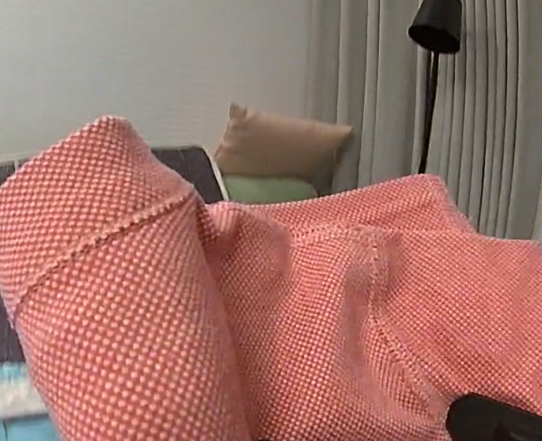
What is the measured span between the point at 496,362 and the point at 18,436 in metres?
0.745

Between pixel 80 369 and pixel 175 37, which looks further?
pixel 175 37

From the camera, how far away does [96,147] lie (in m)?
0.102

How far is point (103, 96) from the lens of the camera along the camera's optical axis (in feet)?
4.270

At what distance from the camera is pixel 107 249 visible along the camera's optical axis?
9.0 cm

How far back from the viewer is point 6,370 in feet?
2.495

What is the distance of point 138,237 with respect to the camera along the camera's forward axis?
0.308 ft

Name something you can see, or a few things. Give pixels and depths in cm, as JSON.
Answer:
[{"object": "coral knit garment", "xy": [297, 325], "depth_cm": 14.8}]

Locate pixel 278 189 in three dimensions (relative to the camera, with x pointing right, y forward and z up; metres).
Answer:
(0.022, 1.457, 0.093)

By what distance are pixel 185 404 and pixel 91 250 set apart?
0.113ft

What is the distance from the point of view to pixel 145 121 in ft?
4.514

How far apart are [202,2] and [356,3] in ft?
1.606

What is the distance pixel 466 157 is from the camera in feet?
3.867

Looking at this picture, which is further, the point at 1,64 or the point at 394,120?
the point at 394,120

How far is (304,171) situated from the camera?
1517mm

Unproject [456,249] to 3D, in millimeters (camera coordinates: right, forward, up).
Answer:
(71, 177, -8)

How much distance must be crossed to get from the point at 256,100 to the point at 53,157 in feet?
5.083
